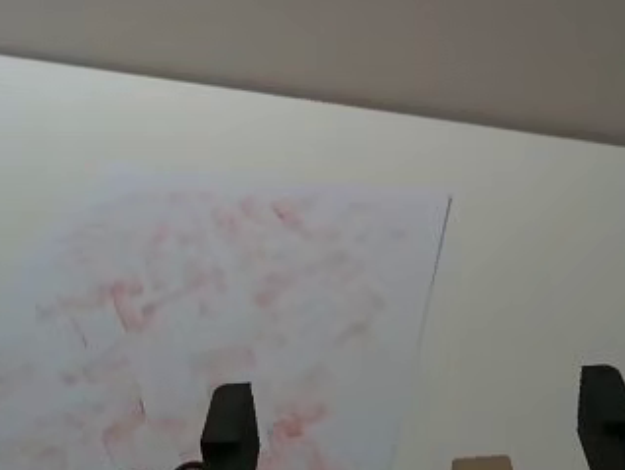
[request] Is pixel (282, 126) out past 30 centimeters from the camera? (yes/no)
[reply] Yes
